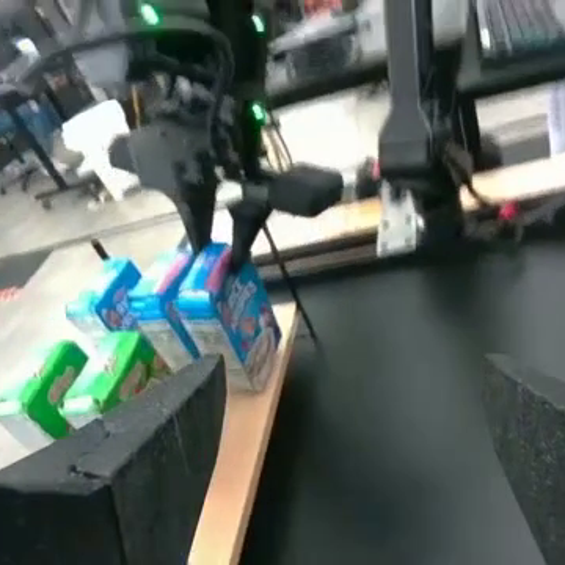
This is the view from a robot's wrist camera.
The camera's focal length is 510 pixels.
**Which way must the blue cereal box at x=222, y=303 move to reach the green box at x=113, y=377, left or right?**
Left.

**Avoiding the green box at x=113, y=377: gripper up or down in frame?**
Up.

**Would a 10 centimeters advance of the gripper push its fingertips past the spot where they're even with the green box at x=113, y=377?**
No.

